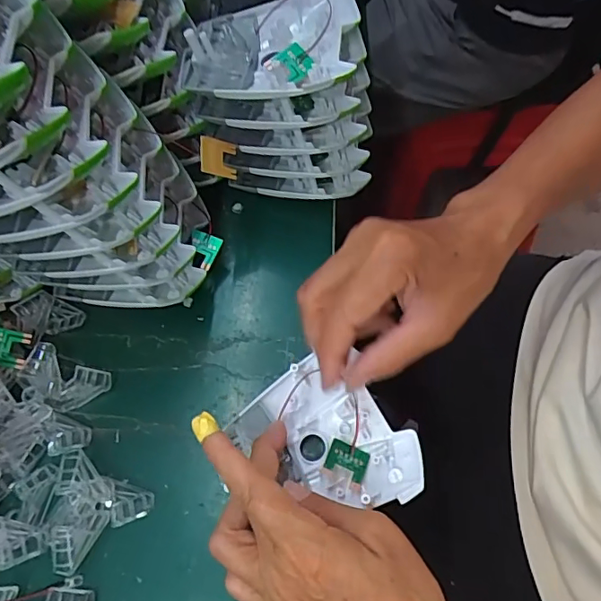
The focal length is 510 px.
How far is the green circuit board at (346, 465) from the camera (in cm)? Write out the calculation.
Opposite edges: (327, 453), (366, 470)
True size ≈ 2.5 cm
Size in pixels = √((366 - 327)² + (470 - 453)²) = 43 px
Distance from the camera = focal length × true size / size in pixels = 510 × 2.5 / 43 = 29.7 cm
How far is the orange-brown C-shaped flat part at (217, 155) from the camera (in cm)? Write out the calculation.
Opposite edges: (218, 139), (218, 177)
True size ≈ 2.5 cm
Size in pixels = 177 - 139 = 38 px
Distance from the camera = focal length × true size / size in pixels = 510 × 2.5 / 38 = 33.6 cm
